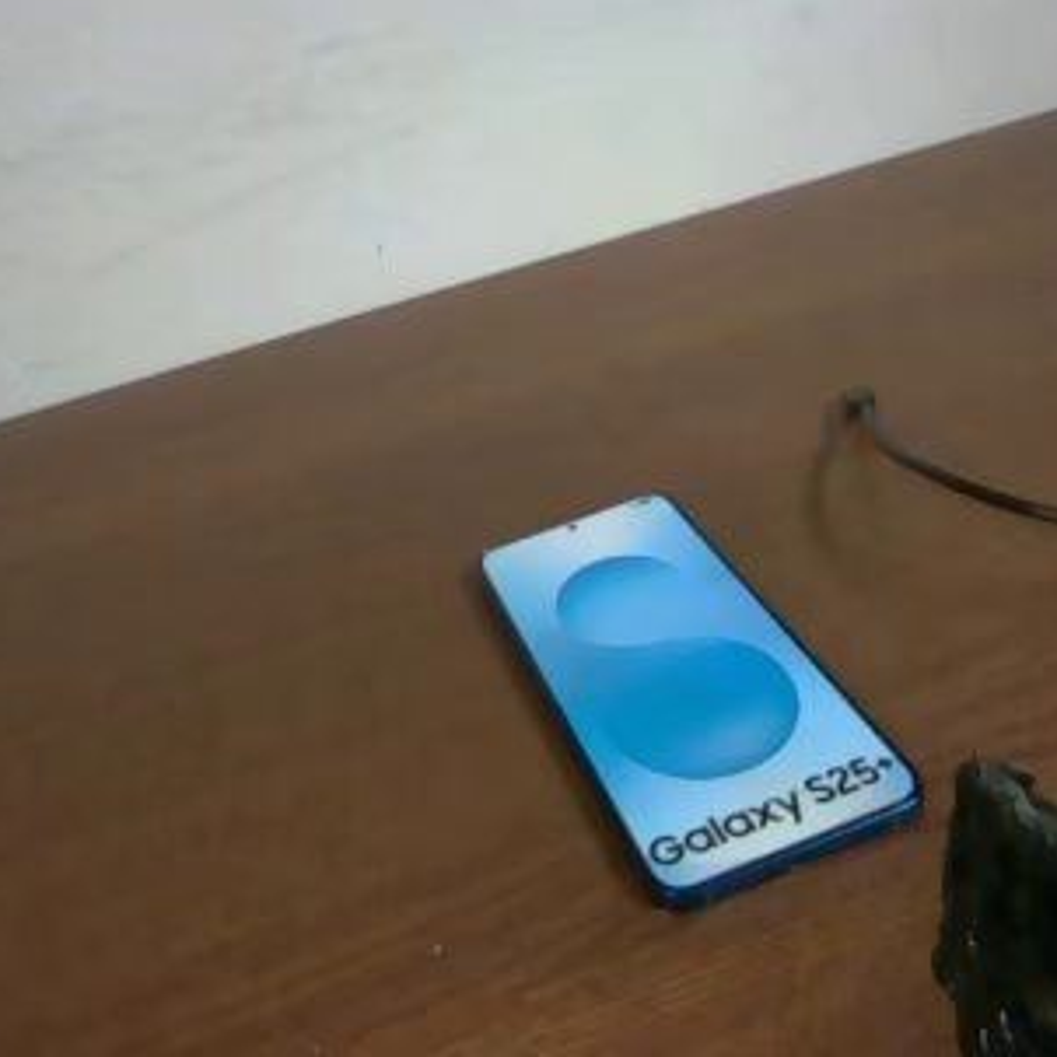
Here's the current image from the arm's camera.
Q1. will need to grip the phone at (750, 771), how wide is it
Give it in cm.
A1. 7.4

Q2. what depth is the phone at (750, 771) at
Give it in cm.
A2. 30.1

